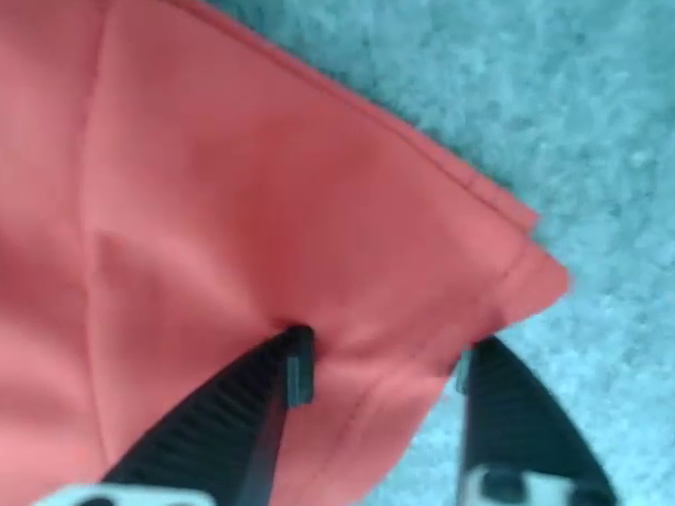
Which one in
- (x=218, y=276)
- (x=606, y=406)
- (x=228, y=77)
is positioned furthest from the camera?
(x=606, y=406)

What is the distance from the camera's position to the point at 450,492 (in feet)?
0.52

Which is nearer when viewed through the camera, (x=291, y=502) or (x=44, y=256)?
(x=44, y=256)

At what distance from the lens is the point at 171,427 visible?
9.2cm

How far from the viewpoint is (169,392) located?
0.12 metres

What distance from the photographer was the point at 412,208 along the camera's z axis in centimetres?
10.0

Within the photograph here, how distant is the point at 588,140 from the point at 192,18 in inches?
3.02

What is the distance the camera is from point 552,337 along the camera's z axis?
12.6cm

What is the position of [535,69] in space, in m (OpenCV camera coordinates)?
(0.036, -0.033, 0.091)

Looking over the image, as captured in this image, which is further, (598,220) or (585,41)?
(598,220)

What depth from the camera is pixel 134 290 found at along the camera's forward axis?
10.8cm

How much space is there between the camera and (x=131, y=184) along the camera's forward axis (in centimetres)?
9.4

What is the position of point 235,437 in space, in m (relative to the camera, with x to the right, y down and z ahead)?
(-0.019, 0.034, 0.092)

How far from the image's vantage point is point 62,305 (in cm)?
10.9

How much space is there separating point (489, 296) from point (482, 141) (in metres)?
0.03

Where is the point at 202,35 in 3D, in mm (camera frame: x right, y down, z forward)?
(-22, -36, 82)

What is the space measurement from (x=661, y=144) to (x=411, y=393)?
7.7 cm

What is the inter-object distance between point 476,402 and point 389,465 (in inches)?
2.03

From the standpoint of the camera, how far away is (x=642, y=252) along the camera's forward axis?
0.11 meters

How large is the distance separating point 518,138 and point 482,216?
0.054 ft

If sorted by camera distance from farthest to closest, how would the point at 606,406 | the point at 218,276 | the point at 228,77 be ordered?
the point at 606,406, the point at 218,276, the point at 228,77

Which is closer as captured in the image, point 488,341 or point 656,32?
point 656,32

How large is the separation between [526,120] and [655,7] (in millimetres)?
27
